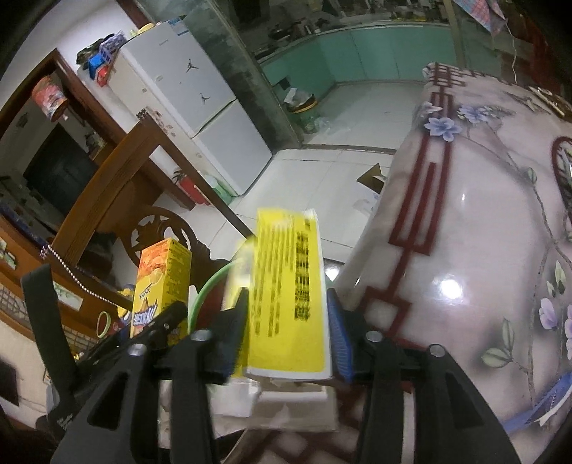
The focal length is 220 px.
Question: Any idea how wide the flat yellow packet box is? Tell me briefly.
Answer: 3.9 centimetres

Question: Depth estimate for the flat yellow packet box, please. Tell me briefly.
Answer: 10.2 centimetres or so.

